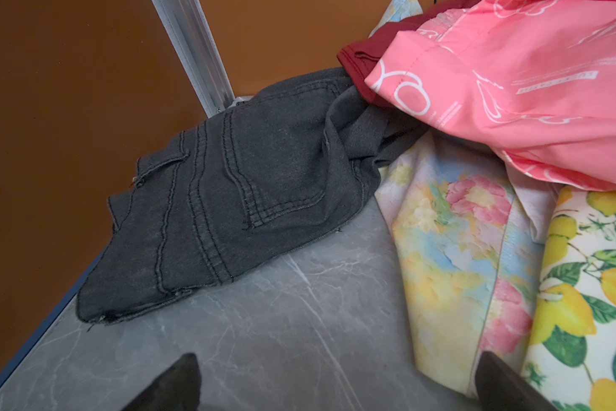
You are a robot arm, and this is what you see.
the pink jacket forward offset from fingertips along the gripper's axis: 10 cm
depth reading for the grey garment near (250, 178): 22 cm
forward gap from the jaw tips along the gripper's axis to the maroon cloth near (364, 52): 22 cm
the grey garment horizontal offset from tool tip: 7 cm to the left
the maroon cloth L/R of the fingertips: Right
the pink jacket lateral side relative to the gripper: Right
